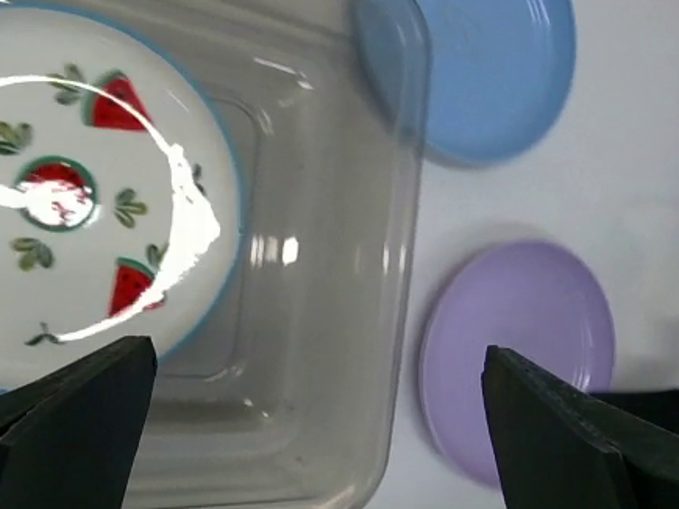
From the viewpoint of this photo, the point at (611, 242) is 55.3 cm away.
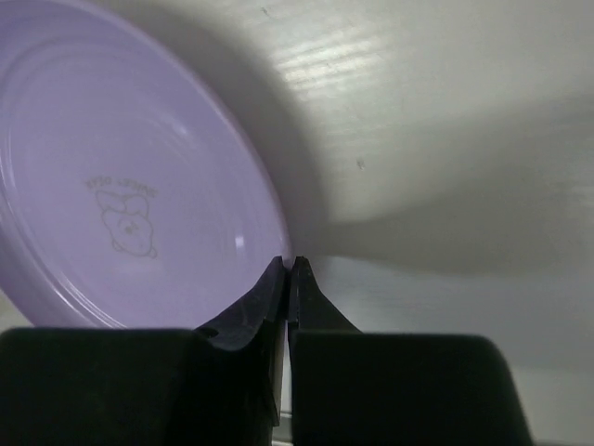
From the viewpoint of this photo, the plate near (121, 186) is 17.8 cm away.
